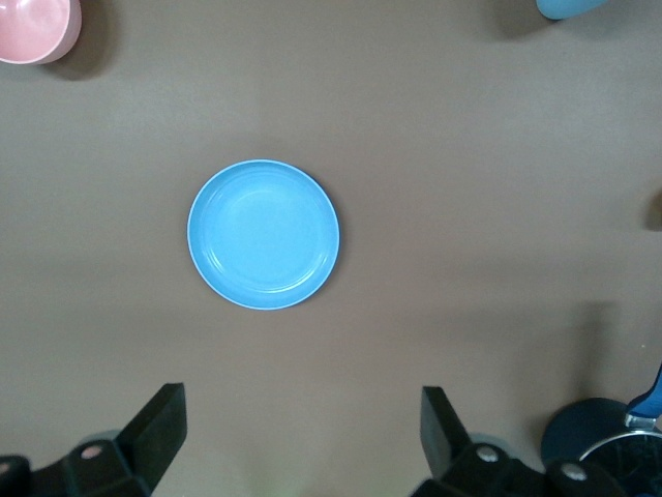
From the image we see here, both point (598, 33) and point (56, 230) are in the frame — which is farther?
point (56, 230)

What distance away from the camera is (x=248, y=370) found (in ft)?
1.951

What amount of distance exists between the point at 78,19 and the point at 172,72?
0.118 meters

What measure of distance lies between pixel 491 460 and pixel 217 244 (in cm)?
49.3

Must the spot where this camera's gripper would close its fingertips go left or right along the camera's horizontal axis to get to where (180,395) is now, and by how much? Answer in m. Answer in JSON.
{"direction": "left", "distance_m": 0.046}

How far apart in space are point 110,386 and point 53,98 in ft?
1.372

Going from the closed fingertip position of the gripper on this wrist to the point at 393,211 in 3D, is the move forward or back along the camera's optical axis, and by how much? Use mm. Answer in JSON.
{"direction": "forward", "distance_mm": 375}

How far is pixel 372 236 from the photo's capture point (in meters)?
0.547

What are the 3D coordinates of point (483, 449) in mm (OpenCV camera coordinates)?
(40, 53, 105)

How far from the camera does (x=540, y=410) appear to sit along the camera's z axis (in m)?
0.593

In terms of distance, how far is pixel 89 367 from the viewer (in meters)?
0.602

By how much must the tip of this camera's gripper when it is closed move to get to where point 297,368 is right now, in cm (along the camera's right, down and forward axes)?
(-4.3, 11.4, 42.8)

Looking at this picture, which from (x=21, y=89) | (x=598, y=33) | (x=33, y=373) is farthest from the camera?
(x=33, y=373)

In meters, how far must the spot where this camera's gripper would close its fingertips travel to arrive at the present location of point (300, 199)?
0.392

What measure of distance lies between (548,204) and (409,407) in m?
0.351

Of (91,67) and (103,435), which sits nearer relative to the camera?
(91,67)

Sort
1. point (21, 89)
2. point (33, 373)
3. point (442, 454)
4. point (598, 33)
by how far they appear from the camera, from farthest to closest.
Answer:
point (33, 373) → point (21, 89) → point (598, 33) → point (442, 454)

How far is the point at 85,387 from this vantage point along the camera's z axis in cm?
61.0

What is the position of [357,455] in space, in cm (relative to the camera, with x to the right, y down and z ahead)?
(3.7, 31.9, 61.9)

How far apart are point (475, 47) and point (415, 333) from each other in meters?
0.385

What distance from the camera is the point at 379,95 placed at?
0.509m

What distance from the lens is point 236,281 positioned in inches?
21.87

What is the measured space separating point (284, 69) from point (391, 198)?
0.214 meters

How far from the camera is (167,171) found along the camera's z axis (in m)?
0.538

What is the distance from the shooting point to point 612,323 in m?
0.562

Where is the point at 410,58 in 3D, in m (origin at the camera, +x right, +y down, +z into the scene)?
(0.096, -0.240, 0.499)

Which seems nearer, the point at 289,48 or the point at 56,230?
the point at 289,48
